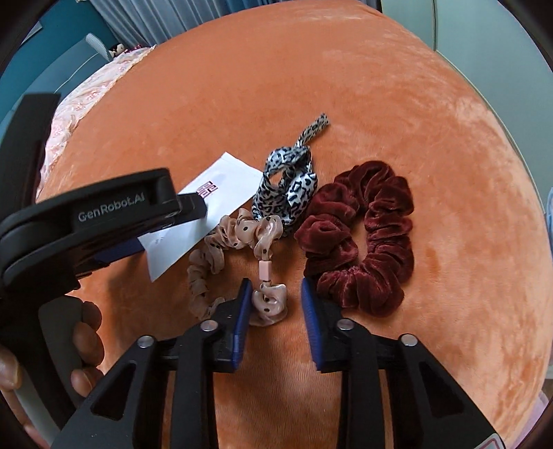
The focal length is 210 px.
How far off is the surface at column 325, row 298 from the surface at column 153, row 348?

83 mm

Find the distance between the surface at column 365, row 131 and the camera.

155 mm

Quick one: depth of the surface at column 224, row 157?

179 mm

Find the depth of the surface at column 151, row 257.

153 mm

Between the surface at column 192, row 372 and the surface at column 365, row 131, what's the distance?

192 mm

Is the surface at column 153, row 348 nearer to the camera than the surface at column 449, row 292, or the other way round?

the surface at column 153, row 348

